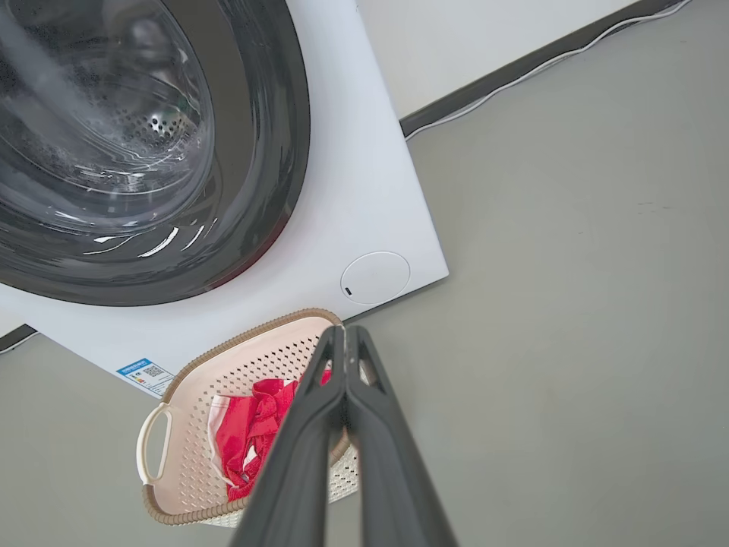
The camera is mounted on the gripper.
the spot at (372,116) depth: 43.4 cm
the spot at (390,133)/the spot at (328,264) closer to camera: the spot at (390,133)
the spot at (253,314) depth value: 57.0 cm
